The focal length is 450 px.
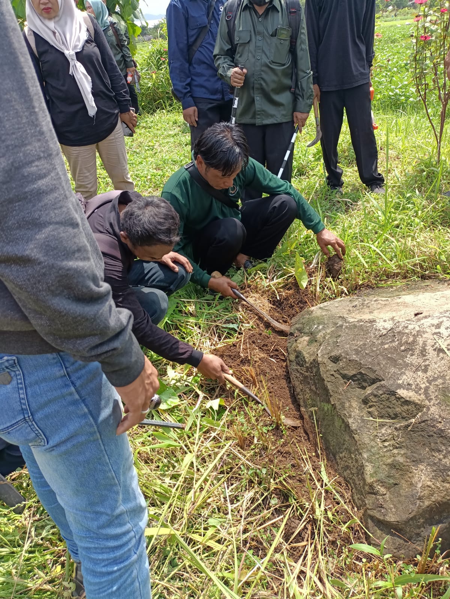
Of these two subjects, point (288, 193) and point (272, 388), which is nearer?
point (272, 388)

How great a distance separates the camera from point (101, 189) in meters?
4.81

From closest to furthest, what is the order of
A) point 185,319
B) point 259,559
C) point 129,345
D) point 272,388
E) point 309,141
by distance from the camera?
point 129,345 → point 259,559 → point 272,388 → point 185,319 → point 309,141

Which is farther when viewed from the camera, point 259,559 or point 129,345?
point 259,559

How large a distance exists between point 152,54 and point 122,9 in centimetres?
125

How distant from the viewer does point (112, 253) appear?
2.02 metres

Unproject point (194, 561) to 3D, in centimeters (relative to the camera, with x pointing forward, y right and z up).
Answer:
(160, -11, -93)

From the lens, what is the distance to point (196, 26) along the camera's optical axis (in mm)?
3656

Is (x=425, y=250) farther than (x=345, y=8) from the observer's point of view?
No

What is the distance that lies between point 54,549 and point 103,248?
48.9 inches

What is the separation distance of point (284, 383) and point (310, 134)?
4396mm

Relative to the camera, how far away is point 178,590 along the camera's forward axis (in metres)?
1.59

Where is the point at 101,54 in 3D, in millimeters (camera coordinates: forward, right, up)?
(3223, -887, 1754)

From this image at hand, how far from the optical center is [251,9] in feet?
10.7

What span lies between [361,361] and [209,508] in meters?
0.87

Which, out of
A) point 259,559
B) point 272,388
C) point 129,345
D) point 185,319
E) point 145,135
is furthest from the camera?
point 145,135

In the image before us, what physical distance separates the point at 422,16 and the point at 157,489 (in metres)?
4.30

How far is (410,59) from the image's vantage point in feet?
13.8

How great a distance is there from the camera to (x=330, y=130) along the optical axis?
3951 millimetres

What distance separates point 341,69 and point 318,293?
206cm

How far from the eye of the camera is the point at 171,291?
2756mm

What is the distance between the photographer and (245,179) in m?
2.97

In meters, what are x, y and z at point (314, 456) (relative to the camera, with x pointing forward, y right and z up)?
(1.97, 0.39, -0.69)
